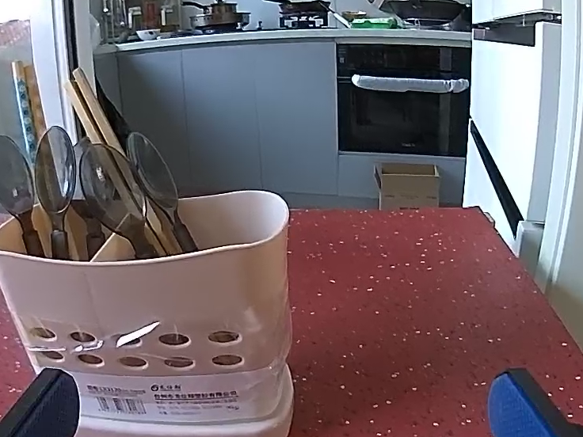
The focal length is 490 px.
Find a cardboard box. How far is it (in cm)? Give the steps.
Pixel: (406, 184)
Opposite edges: (378, 186), (440, 184)
Size in pixels = √((440 - 378)² + (186 - 184)²) = 62 px
True size ≈ 24.2 cm
Depth = focal length · true size / size in pixels = 490 · 24.2 / 62 = 191.3 cm
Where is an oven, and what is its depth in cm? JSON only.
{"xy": [402, 95], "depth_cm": 185.7}
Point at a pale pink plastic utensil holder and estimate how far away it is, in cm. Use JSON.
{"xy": [173, 349], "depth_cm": 23.1}
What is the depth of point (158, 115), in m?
2.18
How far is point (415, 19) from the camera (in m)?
1.79
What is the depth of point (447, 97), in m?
1.81
